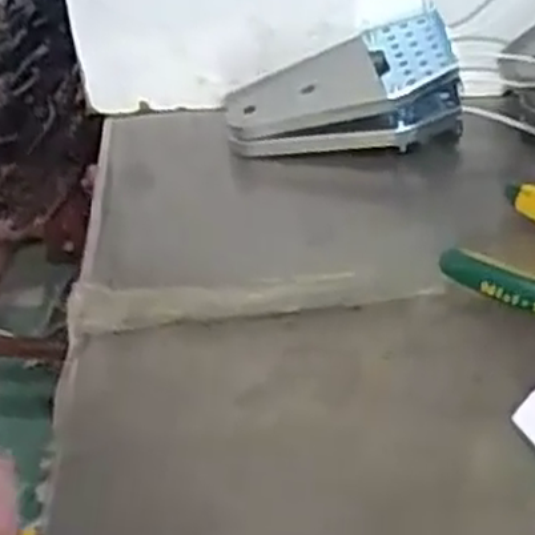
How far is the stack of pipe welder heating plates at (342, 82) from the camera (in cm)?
57.9
